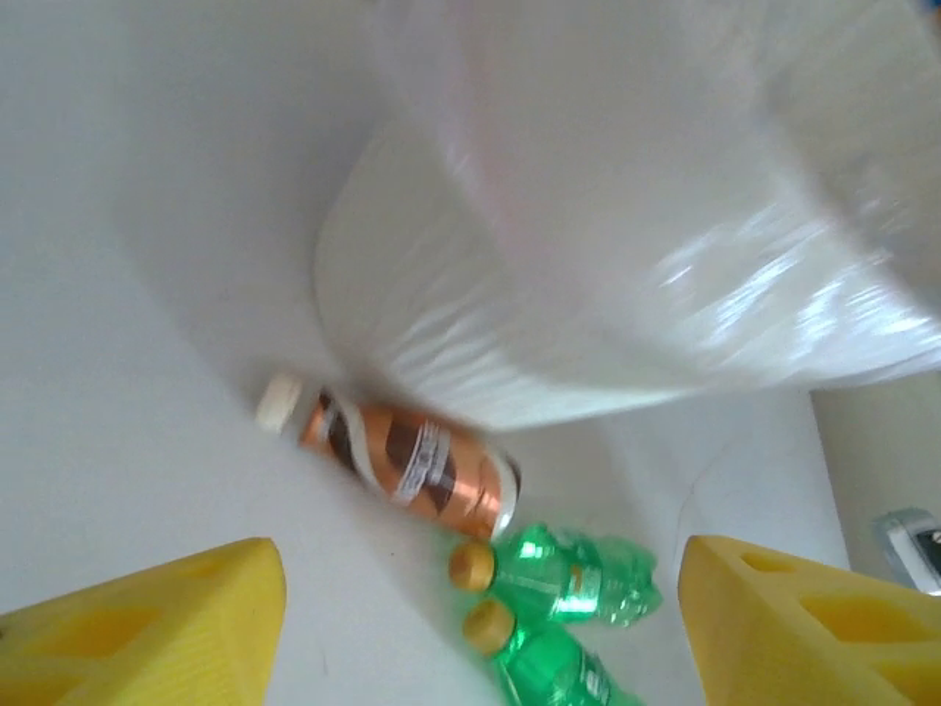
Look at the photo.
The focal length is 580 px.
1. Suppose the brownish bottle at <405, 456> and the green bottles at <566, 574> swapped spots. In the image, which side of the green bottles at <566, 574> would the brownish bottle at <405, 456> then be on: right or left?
right
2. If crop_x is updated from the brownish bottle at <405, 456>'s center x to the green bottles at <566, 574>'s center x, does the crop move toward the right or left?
right
